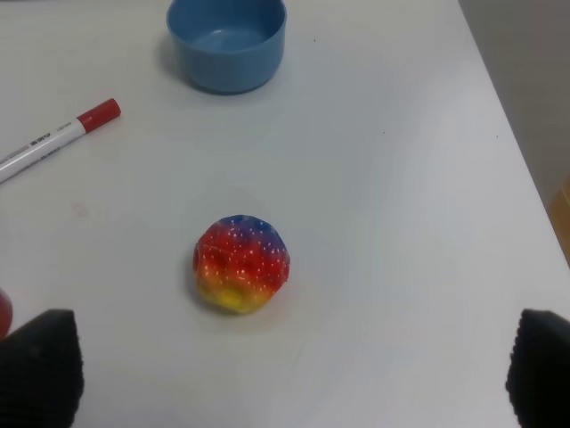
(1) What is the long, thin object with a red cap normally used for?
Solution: It is normally used for writing or drawing.
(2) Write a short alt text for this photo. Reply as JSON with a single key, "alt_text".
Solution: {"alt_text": "A white tabletop with several small objects on it, seen between two dark gripper fingers."}
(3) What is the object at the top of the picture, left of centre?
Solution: It is a plain blue bowl or cup-like container.
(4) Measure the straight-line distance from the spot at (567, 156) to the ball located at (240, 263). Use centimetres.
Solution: 88.9
